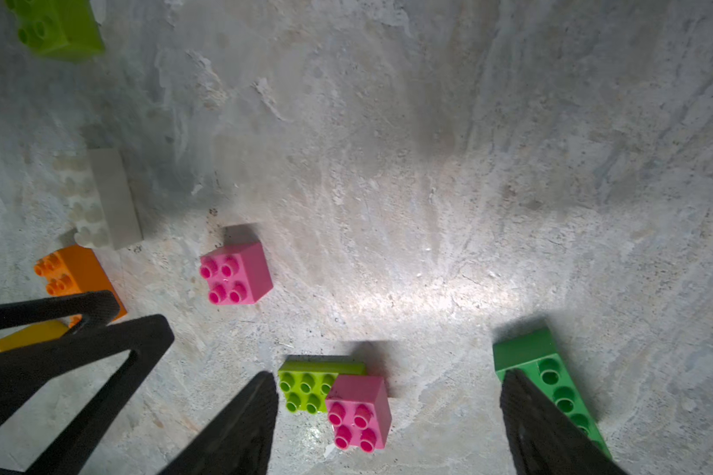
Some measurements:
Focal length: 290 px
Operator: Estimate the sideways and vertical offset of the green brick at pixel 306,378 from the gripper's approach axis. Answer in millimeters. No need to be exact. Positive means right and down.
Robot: (-54, 89)
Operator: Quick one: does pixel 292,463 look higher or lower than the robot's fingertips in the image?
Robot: lower
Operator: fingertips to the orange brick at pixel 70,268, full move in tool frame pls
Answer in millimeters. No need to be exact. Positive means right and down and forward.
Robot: (-239, 40, 117)
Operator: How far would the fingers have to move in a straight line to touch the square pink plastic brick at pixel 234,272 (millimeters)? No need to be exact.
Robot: 123
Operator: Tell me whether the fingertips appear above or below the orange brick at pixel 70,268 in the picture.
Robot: below
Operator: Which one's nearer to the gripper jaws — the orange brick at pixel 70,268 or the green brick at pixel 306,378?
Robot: green brick
